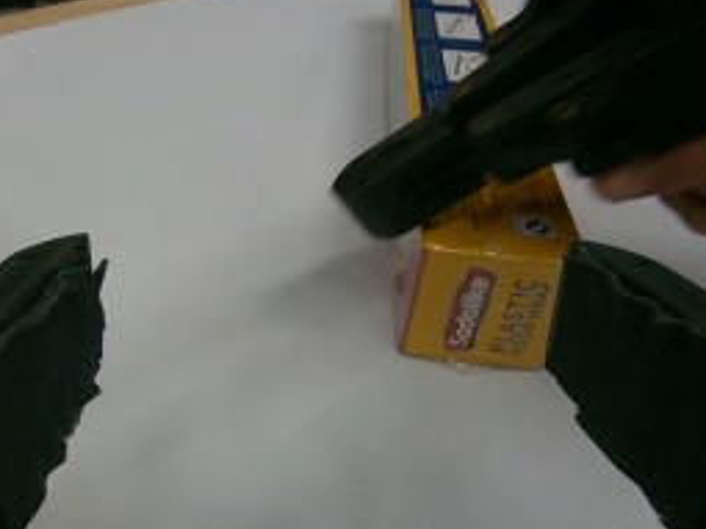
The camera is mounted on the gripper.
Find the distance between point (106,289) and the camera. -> The distance between the camera and point (106,289) comes out to 22.9 centimetres.
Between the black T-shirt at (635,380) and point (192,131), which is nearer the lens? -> I can't find the black T-shirt in this picture.
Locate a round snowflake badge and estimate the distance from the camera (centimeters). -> I don't see any round snowflake badge in this image.
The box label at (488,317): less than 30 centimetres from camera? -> yes
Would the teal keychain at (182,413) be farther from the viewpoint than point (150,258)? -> I don't see a teal keychain.
